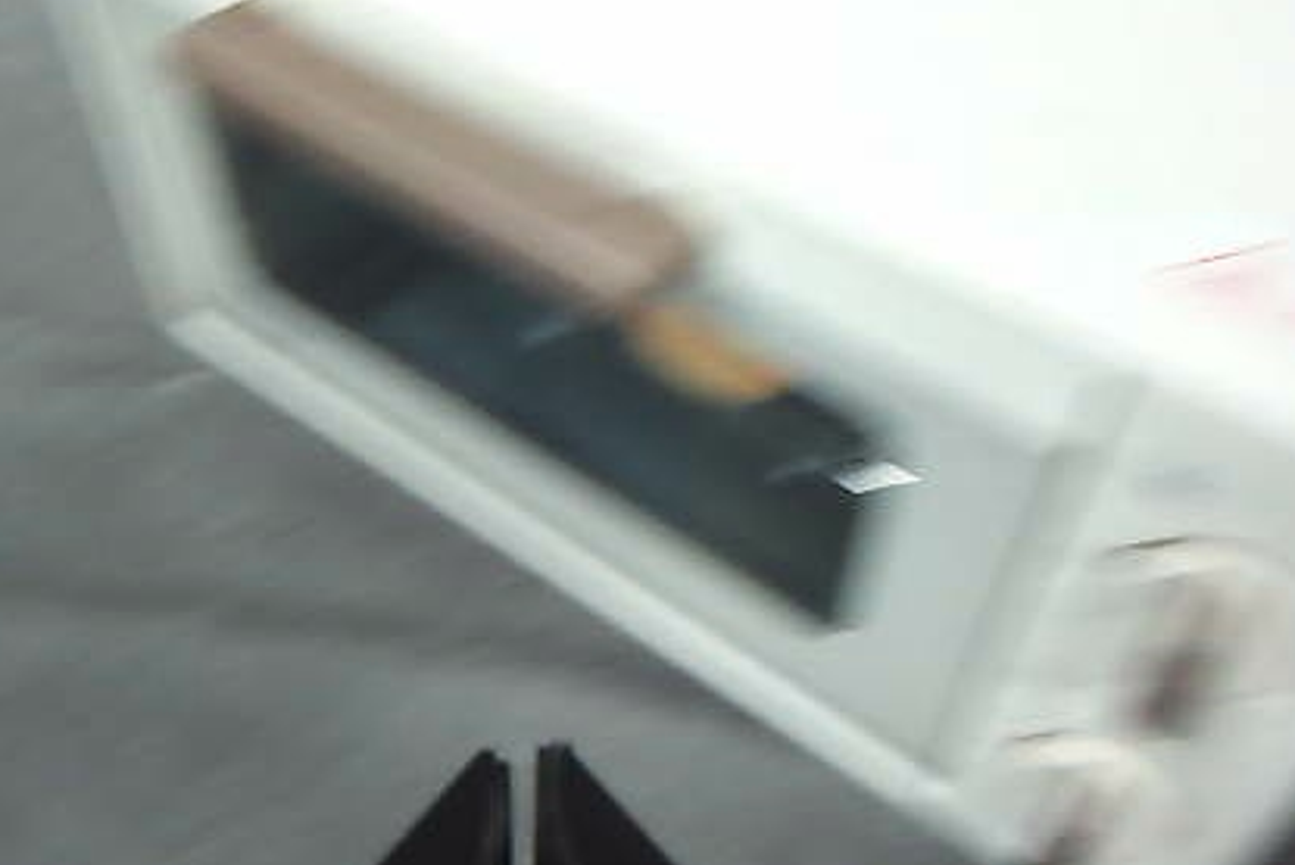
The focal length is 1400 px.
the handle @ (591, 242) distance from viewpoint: 27 cm
